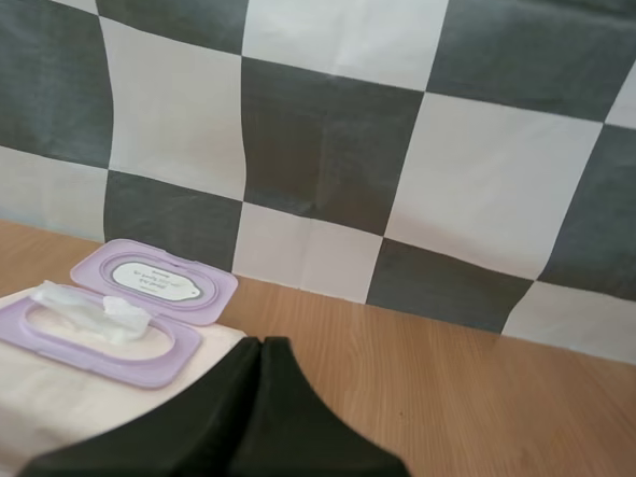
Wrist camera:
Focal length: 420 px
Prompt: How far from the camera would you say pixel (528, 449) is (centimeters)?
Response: 33.2

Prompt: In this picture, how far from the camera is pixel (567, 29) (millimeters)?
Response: 329

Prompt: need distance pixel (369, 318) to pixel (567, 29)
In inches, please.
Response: 12.4

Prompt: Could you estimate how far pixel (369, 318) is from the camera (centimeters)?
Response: 45.6

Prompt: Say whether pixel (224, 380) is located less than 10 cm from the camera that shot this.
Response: Yes.

